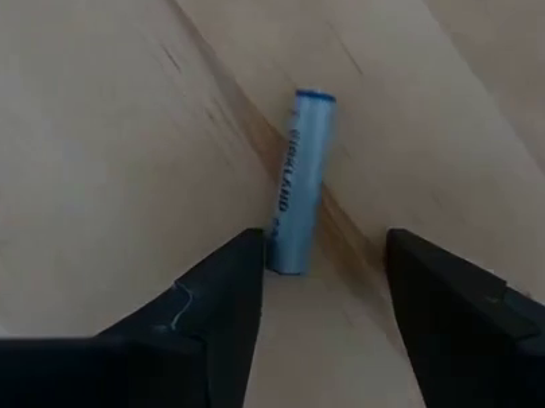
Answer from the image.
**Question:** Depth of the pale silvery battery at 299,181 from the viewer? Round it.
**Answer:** Maybe 10 centimetres.

